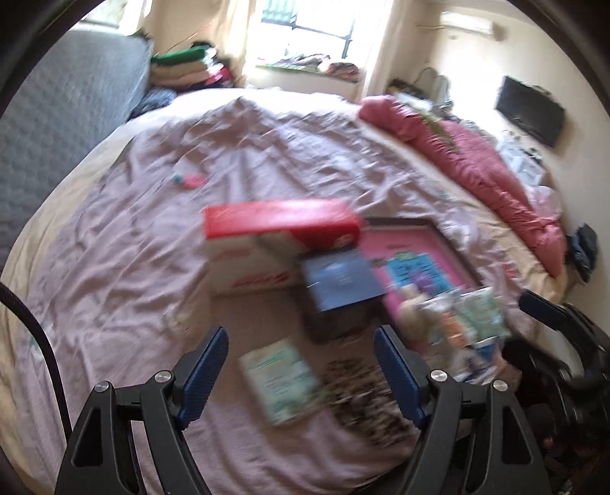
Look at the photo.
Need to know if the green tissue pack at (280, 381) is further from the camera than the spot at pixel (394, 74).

No.

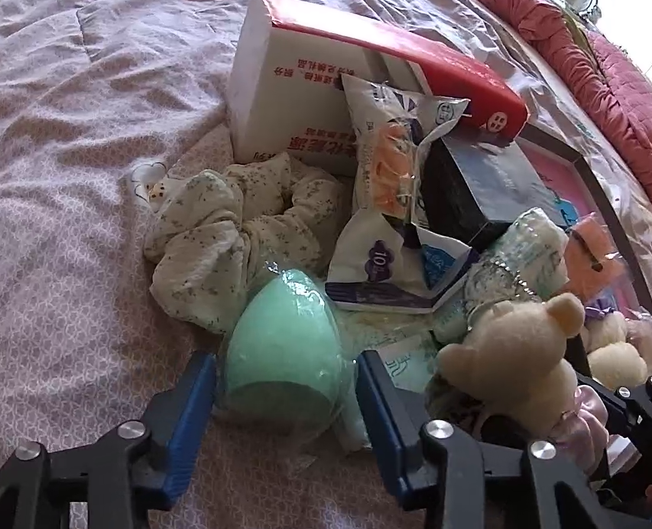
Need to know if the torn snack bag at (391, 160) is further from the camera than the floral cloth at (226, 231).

Yes.

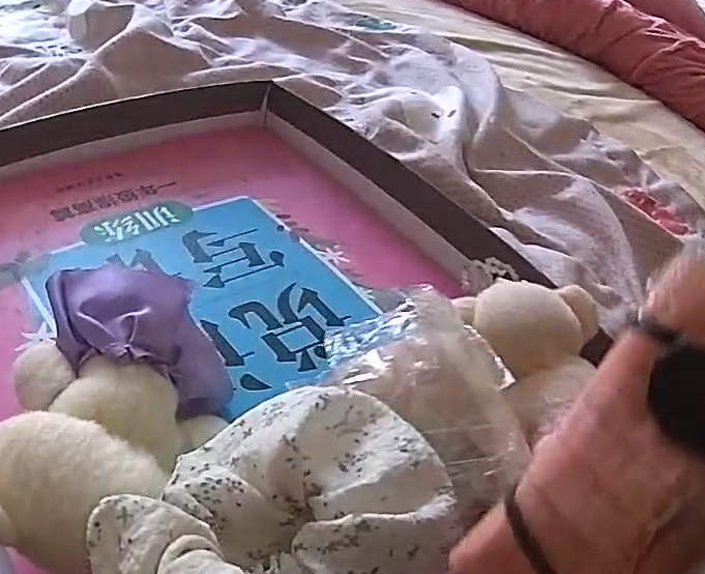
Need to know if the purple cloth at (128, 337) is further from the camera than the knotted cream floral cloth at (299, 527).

Yes.

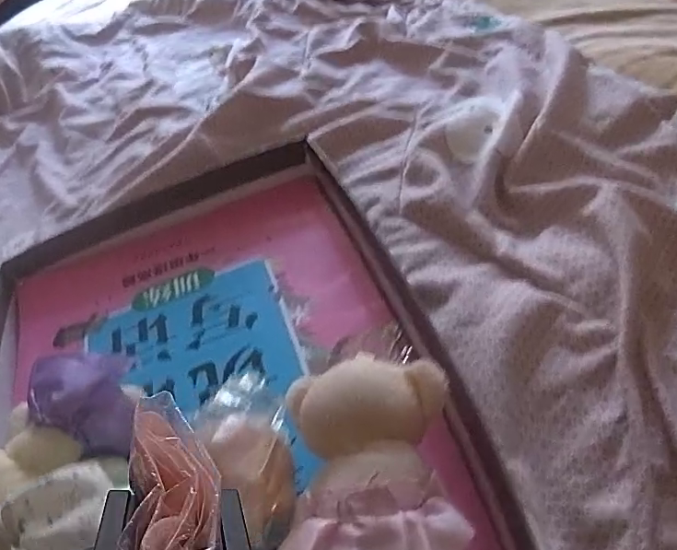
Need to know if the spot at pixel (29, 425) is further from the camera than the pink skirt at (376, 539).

Yes.

